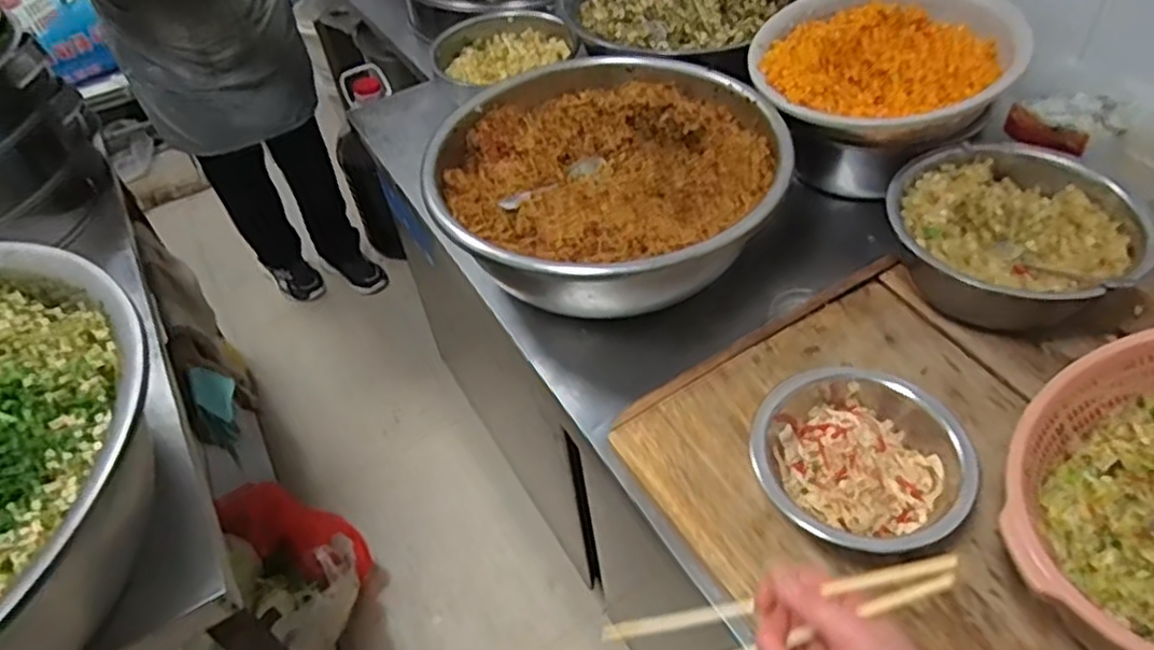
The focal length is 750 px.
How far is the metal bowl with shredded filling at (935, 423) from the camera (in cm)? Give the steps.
Endpoints: (749, 460), (979, 460)
True span ~ 20.8 cm
Apparent span = 979 - 749 = 230 px
Distance from the camera = focal length * true span / apparent span = 750 * 20.8 / 230 = 67.8 cm
